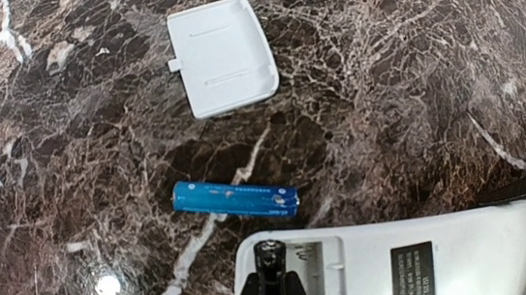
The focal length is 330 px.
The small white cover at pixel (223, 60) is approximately 1.4 inches in width.
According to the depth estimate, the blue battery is 4.2 inches from the camera.
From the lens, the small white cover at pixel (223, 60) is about 5.2 inches away.
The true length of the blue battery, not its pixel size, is 1.7 inches.
